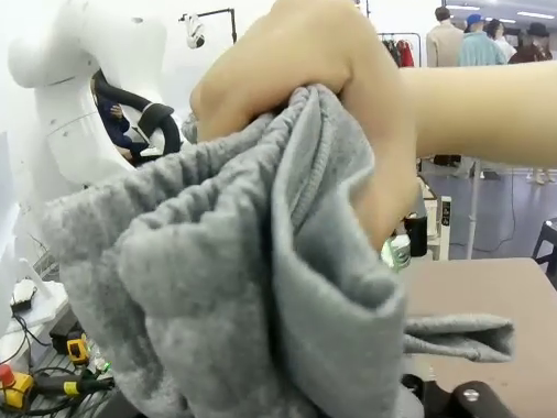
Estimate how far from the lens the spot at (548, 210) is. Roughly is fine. approx. 10 feet
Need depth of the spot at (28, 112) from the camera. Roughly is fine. approx. 9 feet
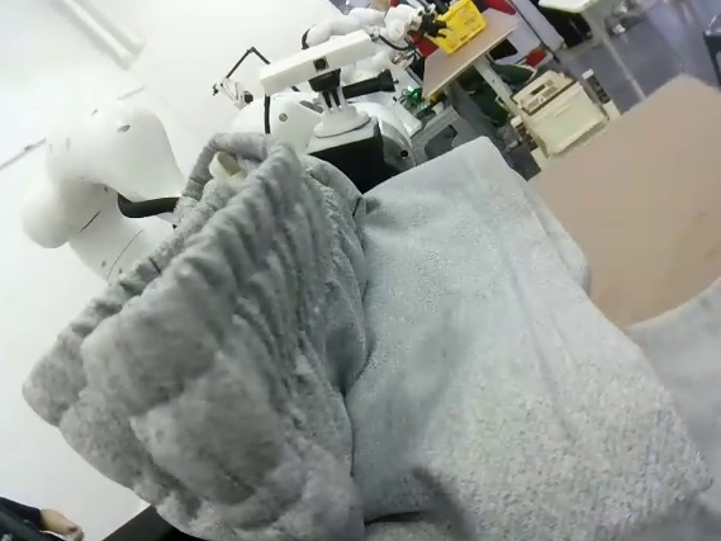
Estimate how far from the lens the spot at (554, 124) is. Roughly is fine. approx. 5 feet
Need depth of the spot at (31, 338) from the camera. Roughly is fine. approx. 8 feet
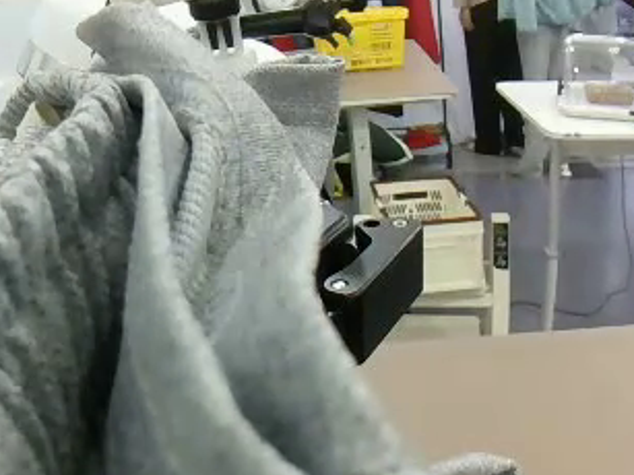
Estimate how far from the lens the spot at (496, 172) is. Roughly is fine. approx. 14 feet
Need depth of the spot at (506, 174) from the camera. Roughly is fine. approx. 14 feet
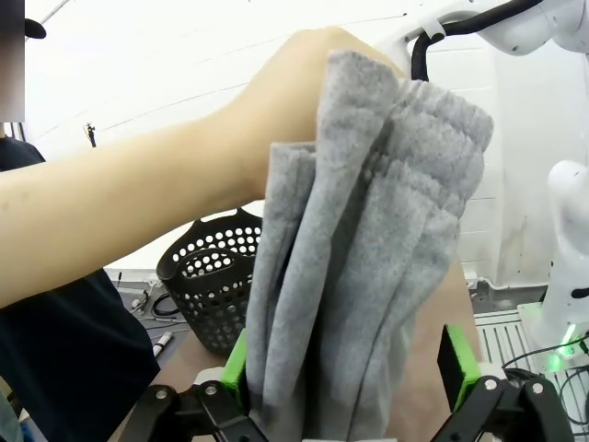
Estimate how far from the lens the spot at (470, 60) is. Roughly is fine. approx. 4 feet
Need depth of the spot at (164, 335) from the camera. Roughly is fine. approx. 6 feet
